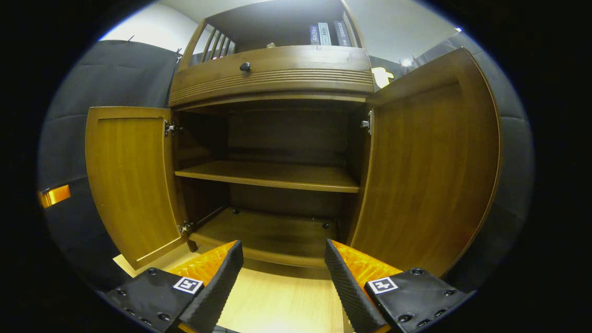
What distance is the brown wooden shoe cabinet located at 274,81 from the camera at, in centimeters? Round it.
About 32 centimeters
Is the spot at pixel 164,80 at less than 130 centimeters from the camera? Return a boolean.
True
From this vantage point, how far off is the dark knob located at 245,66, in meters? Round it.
About 0.30 meters
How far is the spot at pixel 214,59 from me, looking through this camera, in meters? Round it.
About 0.32 meters
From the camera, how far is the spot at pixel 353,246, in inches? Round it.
About 13 inches
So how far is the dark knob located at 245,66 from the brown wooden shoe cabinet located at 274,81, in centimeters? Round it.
About 8 centimeters
